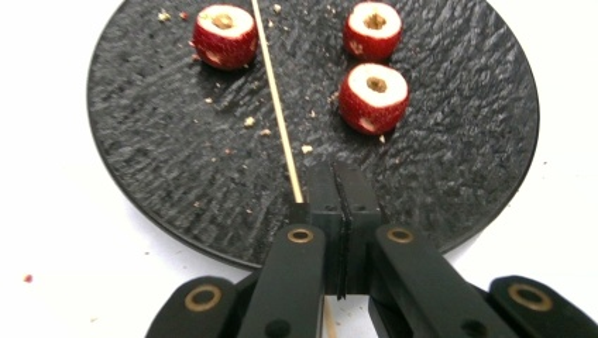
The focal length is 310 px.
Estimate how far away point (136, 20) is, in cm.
15.4
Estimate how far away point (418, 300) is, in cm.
5.3
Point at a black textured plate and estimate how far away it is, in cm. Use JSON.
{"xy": [198, 169], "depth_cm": 12.4}
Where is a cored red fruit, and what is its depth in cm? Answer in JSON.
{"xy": [374, 88], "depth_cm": 13.8}
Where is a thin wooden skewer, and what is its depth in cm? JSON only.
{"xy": [295, 186], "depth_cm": 12.6}
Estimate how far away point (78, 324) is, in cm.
11.2
